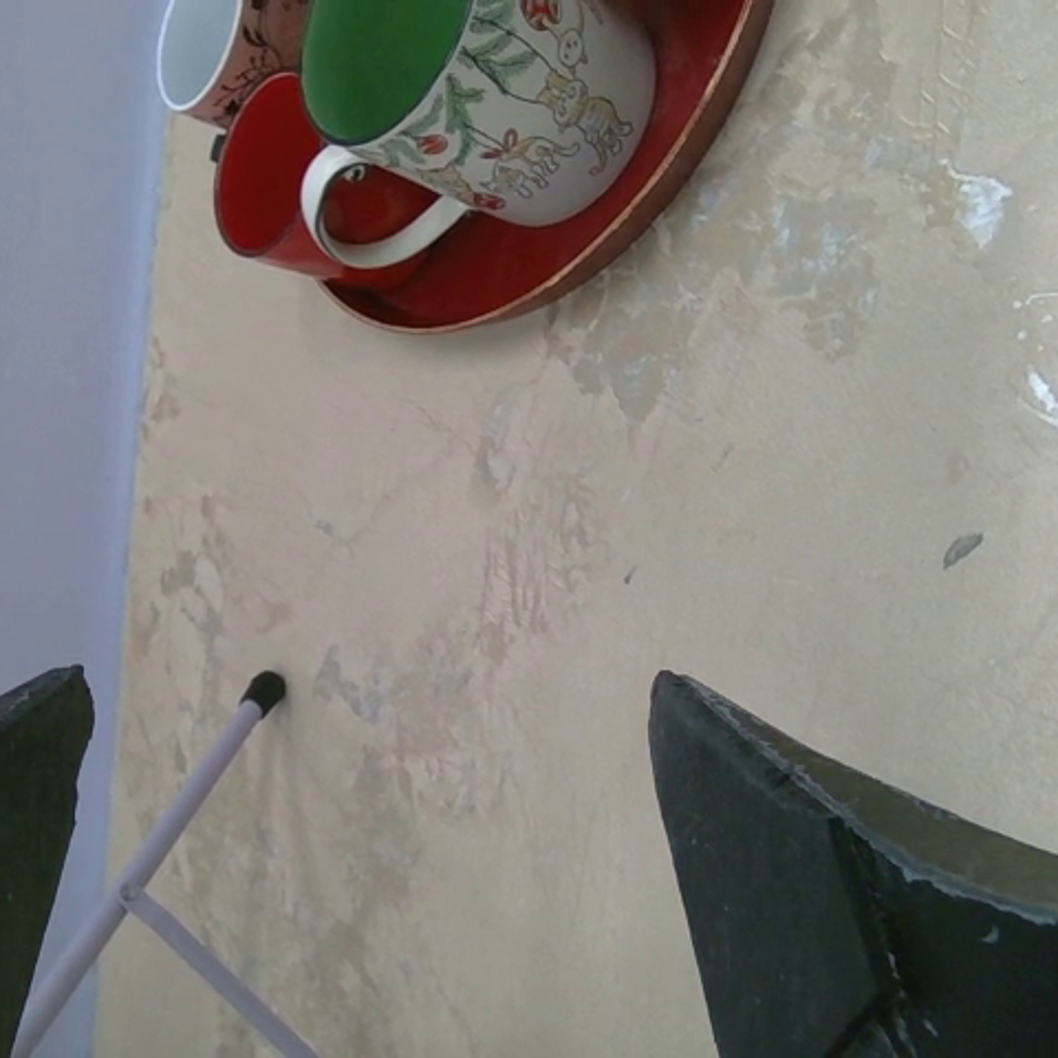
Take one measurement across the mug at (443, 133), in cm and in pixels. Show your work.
Physical size ≈ 13.2 cm
Edges: (322, 133), (642, 133)
Apparent size = 642 - 322 = 320 px
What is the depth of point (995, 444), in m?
0.297
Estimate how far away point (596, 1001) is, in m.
0.388
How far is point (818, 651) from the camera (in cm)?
33.3
